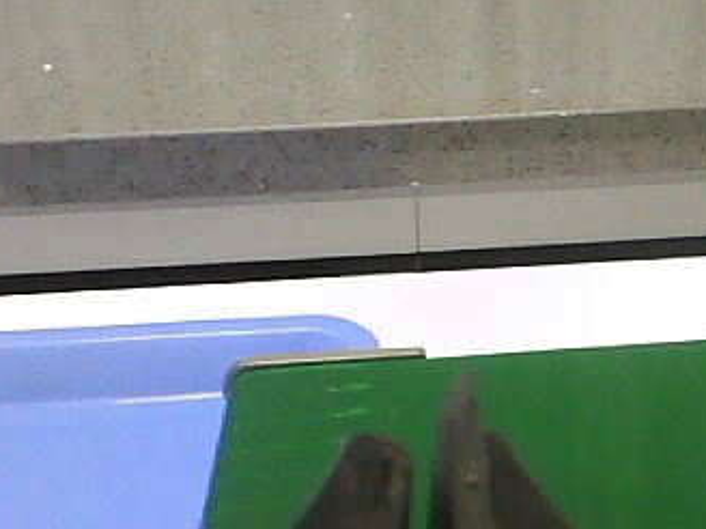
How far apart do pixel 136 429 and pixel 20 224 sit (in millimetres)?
166

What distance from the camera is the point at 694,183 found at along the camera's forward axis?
22.93 inches

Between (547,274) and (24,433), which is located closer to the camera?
(24,433)

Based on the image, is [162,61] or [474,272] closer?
[474,272]

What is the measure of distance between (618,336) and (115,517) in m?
0.262

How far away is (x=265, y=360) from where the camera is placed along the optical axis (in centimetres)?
42.9

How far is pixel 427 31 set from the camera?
27.33 inches

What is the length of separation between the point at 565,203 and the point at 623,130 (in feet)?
0.179

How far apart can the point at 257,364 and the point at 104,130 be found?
0.217 metres

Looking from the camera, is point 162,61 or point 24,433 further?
point 162,61

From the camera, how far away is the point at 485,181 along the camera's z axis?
0.586m

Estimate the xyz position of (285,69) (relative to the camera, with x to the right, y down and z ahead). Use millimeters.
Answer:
(-41, -119, 647)

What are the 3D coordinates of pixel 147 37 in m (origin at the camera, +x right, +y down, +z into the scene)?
(-0.137, -0.152, 0.718)

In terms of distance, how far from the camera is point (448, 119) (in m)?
0.566

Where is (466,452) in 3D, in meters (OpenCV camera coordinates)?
(0.011, 0.019, 0.106)

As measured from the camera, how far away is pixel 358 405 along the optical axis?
0.402m

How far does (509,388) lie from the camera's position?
403 millimetres

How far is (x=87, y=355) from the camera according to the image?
1.714 feet

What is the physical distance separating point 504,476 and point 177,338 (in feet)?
1.401

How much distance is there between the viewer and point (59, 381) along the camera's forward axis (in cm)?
52.8

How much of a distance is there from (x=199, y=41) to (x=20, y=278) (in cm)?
19.5

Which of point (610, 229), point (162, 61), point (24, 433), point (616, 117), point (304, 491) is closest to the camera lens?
point (304, 491)

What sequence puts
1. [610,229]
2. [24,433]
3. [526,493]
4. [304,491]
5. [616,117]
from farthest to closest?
[610,229] > [616,117] > [24,433] > [304,491] > [526,493]
